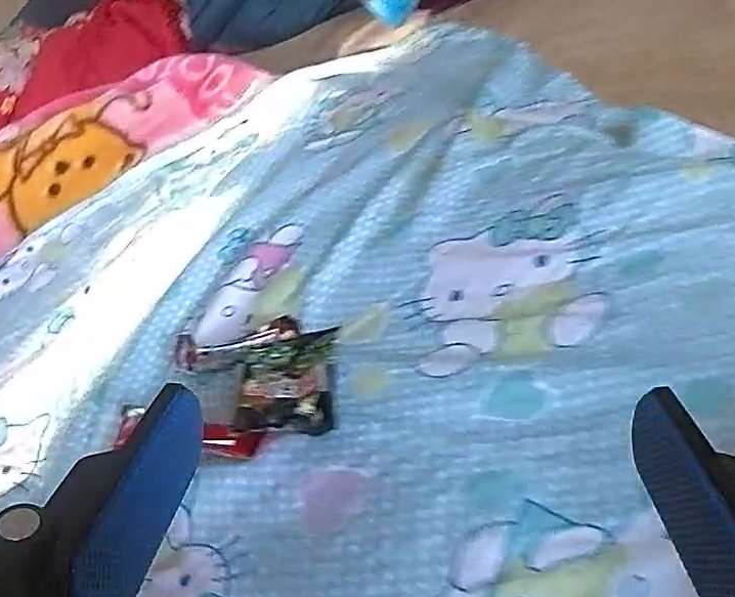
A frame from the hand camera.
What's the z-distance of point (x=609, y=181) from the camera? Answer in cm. Approximately 31.9cm.
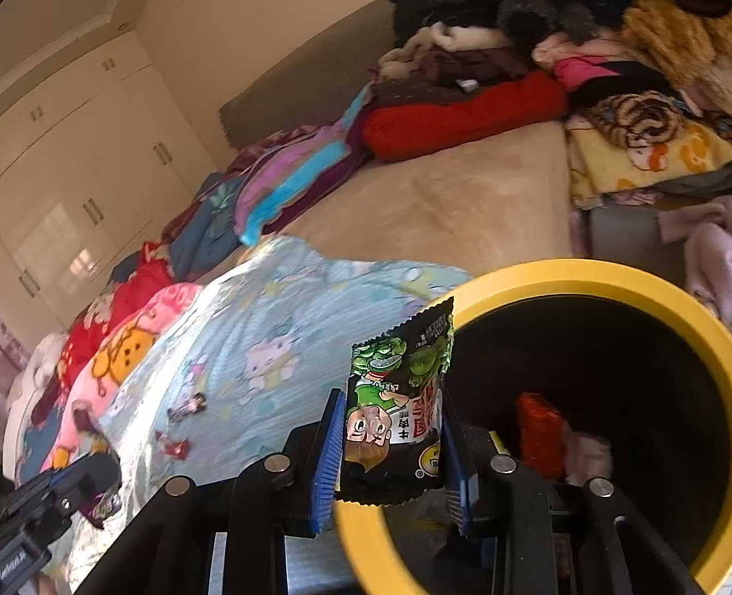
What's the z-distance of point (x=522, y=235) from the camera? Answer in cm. Approximately 44.9cm.
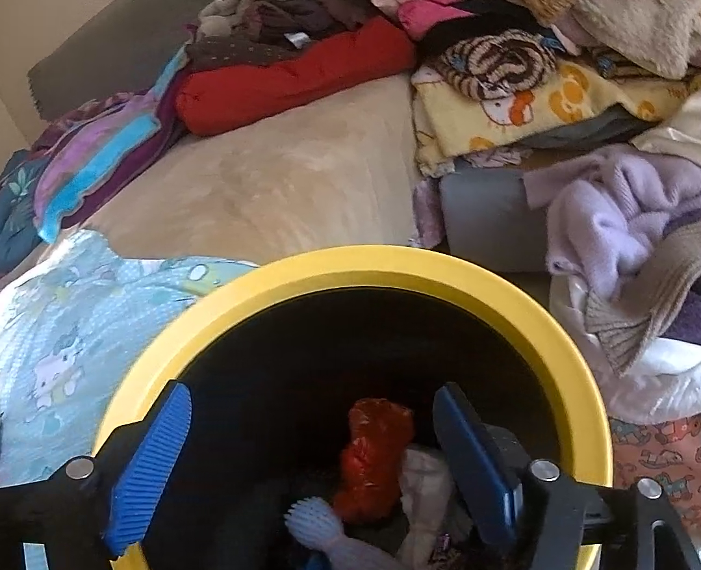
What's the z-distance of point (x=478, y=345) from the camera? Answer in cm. Approximately 23.7cm.
